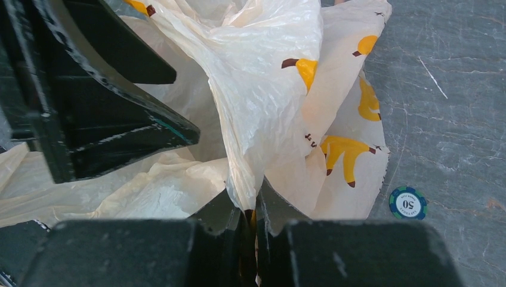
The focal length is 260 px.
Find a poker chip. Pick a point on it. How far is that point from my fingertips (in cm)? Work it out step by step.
Where the fingertips would meet: pixel (249, 174), depth: about 14.9 cm
Poker chip: pixel (408, 202), depth: about 28.5 cm
Forward = object depth - fingertip depth = 28.5 - 14.9 = 13.6 cm
Right of the fingertips: about 17.6 cm
Down from the fingertips: about 4.8 cm
Distance = sqrt(forward^2 + right^2 + down^2) = sqrt(13.6^2 + 17.6^2 + 4.8^2) = 22.8 cm
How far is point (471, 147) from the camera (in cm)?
30.4
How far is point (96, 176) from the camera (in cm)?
15.0
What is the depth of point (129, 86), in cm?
13.3
